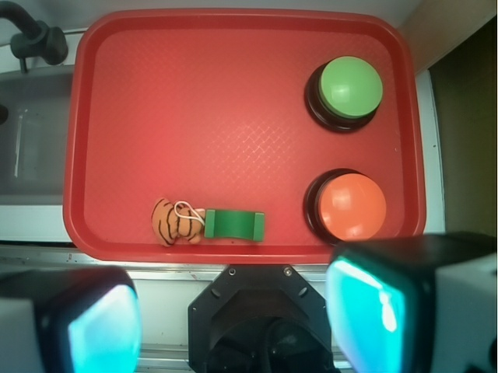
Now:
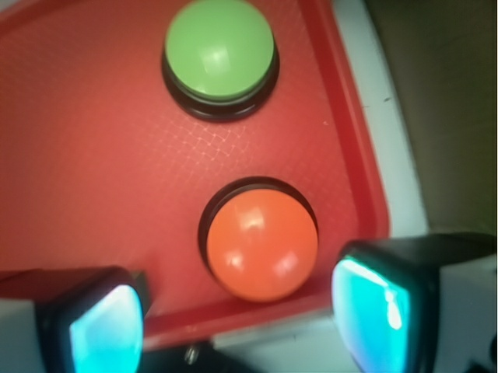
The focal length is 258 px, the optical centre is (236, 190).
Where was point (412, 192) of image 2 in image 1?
[439, 208]
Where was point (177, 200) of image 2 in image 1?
[295, 172]
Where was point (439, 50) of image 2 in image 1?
[473, 122]
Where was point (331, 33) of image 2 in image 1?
[411, 97]
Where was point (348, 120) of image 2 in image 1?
[412, 151]
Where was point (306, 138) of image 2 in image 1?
[383, 156]
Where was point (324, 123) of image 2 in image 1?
[395, 149]
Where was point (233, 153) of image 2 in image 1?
[336, 152]
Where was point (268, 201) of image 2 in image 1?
[362, 182]
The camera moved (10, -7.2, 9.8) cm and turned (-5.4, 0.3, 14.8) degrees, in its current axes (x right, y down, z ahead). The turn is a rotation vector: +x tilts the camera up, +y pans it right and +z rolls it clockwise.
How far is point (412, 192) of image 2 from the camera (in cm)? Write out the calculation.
In image 1: (439, 208)
Lens distortion: too large to triangulate
Estimated depth ≈ 20.4 cm
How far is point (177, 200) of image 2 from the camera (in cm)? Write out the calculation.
In image 1: (295, 172)
Lens distortion: small
With the camera's turn undone = (295, 172) rotated by (5.4, -0.3, -14.8) degrees = (285, 133)
Parallax in x = 285 - 177 = 108 px
Pixels from centre = 285 - 236 = 49 px
Depth = (focal length × move right - pixels from centre × move ahead) / parallax = (258 × 10 - 49 × 9.8) / 108 = (2580 - 480.2) / 108 = 2099.8 / 108 = 19.4 cm
